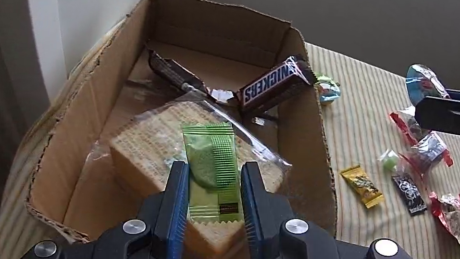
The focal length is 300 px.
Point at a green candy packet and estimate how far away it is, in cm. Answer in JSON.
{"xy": [211, 148], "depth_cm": 12.6}
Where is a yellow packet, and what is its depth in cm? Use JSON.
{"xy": [355, 174], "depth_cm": 25.3}
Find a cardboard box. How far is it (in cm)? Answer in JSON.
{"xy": [227, 44], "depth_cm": 33.0}
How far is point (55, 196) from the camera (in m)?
0.154
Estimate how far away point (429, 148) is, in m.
0.264
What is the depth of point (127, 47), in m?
0.261
